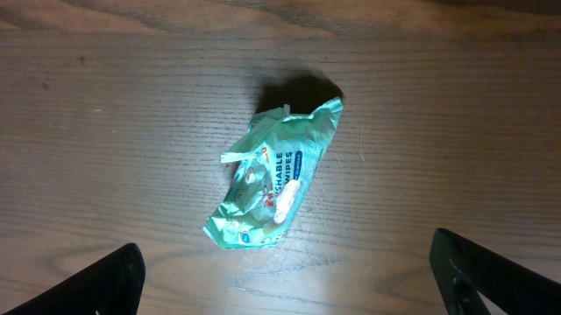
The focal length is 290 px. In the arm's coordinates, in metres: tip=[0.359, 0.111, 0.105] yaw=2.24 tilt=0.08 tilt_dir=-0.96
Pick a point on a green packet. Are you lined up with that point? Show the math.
Green packet: pixel (279, 150)
Where the gripper would land: (288, 167)
Offset right in the picture ≈ -0.005 m
Offset up in the picture ≈ 0.009 m
Picture right, in the arm's axes = (cos(yaw), sin(yaw)) = (cos(2.24), sin(2.24)) = (-0.620, 0.784)
Picture up, in the arm's axes = (-sin(yaw), cos(yaw)) = (-0.784, -0.620)
Move = offset right × picture right + offset up × picture up = -0.005 × (-0.620, 0.784) + 0.009 × (-0.784, -0.620) = (-0.004, -0.009) m
Goal = tip + move = (0.359, 0.111) + (-0.004, -0.009) = (0.355, 0.102) m
Distance to move = √((-0.004)² + (-0.009)²) = 0.010 m
Lined up (within 0.02 m)? 0.010 < 0.02, so yes
